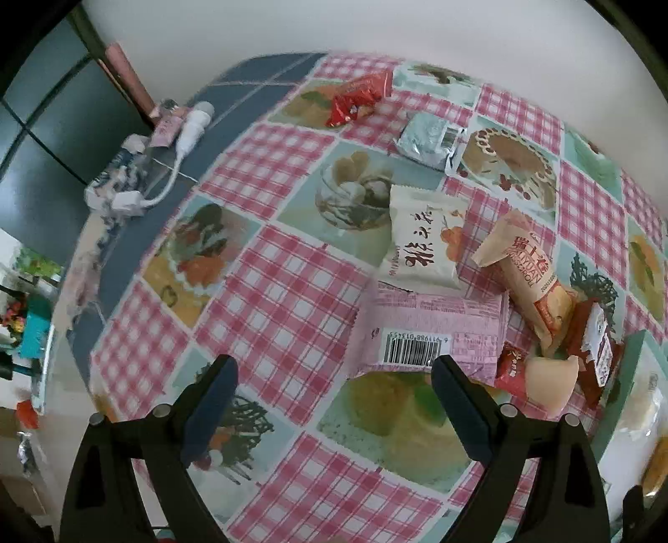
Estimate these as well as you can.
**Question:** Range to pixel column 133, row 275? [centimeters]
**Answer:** Estimated at 23.3 cm.

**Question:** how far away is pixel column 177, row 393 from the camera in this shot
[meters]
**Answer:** Estimated at 0.178 m.

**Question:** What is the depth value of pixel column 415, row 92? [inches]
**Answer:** The depth is 9.5 in.

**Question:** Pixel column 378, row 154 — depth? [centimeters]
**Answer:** Depth: 22.4 cm.

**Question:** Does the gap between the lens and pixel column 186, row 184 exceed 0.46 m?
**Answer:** No

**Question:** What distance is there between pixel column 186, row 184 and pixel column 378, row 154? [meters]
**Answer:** It comes to 0.229 m.

